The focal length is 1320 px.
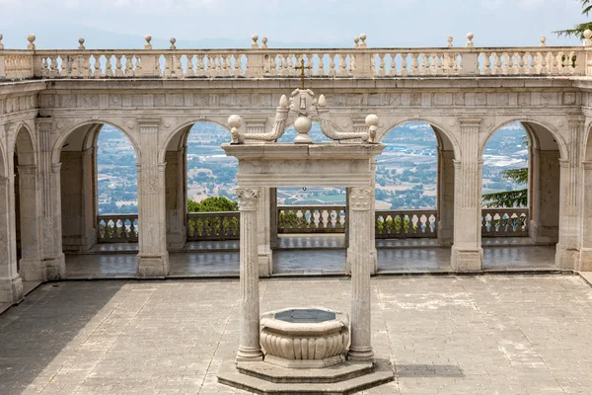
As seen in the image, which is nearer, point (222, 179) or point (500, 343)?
point (500, 343)

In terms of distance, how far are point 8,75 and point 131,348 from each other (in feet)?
28.2

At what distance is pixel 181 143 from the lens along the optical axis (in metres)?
38.4

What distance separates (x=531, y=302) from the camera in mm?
30578

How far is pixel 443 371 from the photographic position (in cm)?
2458

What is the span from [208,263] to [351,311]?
12464 millimetres

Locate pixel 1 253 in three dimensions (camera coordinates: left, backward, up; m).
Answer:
(6.97, -31.23, -1.32)

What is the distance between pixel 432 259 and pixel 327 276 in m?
3.61

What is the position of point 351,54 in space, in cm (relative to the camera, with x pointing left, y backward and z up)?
(-143, -3388, 366)

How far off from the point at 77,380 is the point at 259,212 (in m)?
10.7

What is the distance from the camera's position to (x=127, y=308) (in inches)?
1199

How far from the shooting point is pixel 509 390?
23.4 m

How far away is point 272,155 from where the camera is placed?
77.9 feet

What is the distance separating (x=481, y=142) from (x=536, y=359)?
9.80 m

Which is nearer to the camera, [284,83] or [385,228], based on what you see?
[284,83]

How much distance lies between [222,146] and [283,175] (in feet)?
4.03

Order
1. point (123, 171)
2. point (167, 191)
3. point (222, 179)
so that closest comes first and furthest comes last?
point (167, 191), point (222, 179), point (123, 171)

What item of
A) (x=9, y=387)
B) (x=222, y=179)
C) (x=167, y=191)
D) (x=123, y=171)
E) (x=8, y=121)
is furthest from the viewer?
(x=123, y=171)

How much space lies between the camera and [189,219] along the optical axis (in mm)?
40094

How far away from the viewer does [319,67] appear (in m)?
33.8

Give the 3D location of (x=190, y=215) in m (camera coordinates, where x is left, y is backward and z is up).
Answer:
(3.18, -39.97, -0.55)

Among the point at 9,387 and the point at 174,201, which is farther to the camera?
the point at 174,201

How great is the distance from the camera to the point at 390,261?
3600cm
